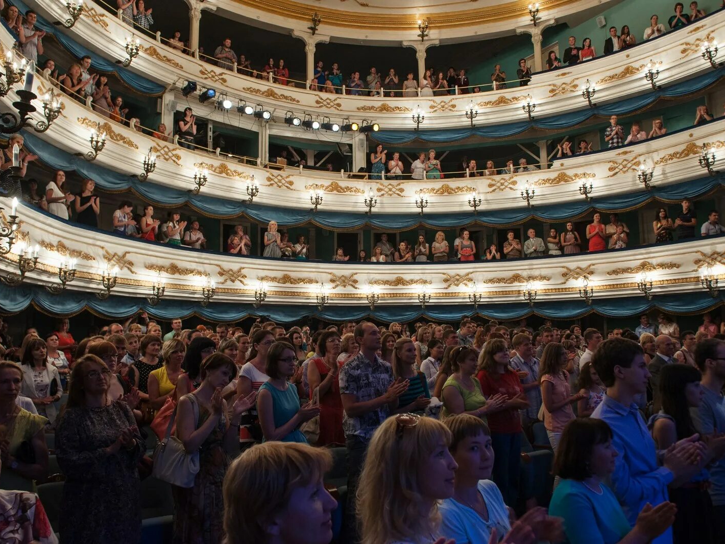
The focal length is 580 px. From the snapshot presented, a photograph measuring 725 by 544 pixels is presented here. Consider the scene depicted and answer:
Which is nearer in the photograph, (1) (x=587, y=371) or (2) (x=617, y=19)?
(1) (x=587, y=371)

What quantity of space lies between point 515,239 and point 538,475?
1393cm

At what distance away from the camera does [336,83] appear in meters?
20.0

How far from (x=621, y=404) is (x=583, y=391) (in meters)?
1.62

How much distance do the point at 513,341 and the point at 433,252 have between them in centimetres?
1201

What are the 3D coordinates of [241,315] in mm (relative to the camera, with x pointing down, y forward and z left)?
(1195, 15739, 3282)

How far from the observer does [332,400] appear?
486 centimetres

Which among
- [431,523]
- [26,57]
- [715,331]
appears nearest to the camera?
[431,523]

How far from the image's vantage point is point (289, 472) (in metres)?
1.57

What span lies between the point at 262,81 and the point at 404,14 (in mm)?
6263

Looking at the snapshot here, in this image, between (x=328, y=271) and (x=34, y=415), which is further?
(x=328, y=271)

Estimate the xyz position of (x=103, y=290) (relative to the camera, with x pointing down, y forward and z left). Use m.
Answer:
(0.40, 12.18, 5.44)

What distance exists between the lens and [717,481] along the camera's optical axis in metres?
3.32

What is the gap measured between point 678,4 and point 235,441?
57.1 ft

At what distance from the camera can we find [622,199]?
16344 millimetres

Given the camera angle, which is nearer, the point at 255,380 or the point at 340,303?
the point at 255,380

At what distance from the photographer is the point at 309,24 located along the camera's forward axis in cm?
1993

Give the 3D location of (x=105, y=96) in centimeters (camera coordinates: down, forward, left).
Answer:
(-416, 1376, 609)

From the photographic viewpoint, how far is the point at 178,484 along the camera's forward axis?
3.19 m

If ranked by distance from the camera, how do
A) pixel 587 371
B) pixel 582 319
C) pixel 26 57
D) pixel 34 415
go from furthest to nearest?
pixel 582 319 > pixel 26 57 > pixel 587 371 > pixel 34 415

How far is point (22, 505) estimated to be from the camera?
222cm

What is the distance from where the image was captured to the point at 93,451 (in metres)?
3.01

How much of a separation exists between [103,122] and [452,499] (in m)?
13.0
